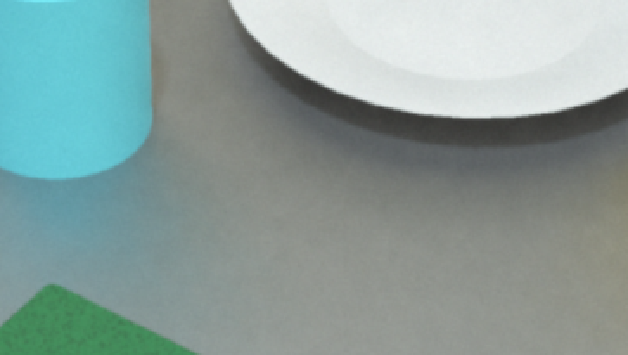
The range from the camera to pixel (175, 312) is 90.9 centimeters.
The estimated depth of the mug located at (47, 52) from the camera is 92.4 centimeters.
The range from the camera to pixel (350, 47) is 101.3 centimeters.
From where the picture was taken, pixel (187, 109) is about 99.2 centimeters away.
The range from the camera to pixel (289, 54) is 99.0 centimeters.
The distance of the mug located at (47, 52) from pixel (175, 312) is about 10.1 centimeters.
